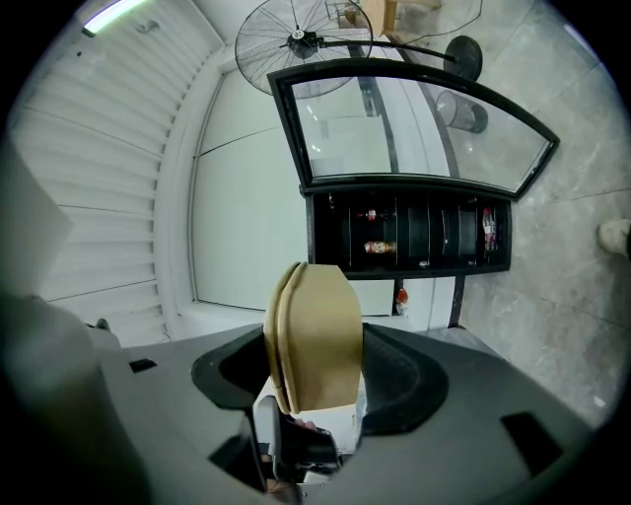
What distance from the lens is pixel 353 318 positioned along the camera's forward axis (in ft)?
0.256

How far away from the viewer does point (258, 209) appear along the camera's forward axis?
4.504 feet

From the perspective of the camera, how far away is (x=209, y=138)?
1491 millimetres

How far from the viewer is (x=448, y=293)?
935 millimetres

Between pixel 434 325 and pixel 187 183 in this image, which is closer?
pixel 434 325

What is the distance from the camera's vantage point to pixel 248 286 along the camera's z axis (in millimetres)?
1423

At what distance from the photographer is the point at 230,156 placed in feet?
4.677

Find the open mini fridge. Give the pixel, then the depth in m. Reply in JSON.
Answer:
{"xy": [410, 236], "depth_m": 0.868}

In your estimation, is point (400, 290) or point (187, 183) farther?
point (187, 183)

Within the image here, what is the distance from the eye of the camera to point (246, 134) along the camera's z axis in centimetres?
138.1

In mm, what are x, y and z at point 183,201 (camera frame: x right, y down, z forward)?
(-1690, -630, 1465)

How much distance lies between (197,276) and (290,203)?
1.484m

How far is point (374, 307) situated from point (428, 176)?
3.487 feet

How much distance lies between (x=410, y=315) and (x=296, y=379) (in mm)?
1367

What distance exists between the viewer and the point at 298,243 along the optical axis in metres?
1.312

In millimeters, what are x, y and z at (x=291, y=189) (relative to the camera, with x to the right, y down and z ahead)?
(-239, -568, 1307)

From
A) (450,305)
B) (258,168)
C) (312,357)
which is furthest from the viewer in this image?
(258,168)

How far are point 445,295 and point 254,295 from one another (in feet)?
5.623
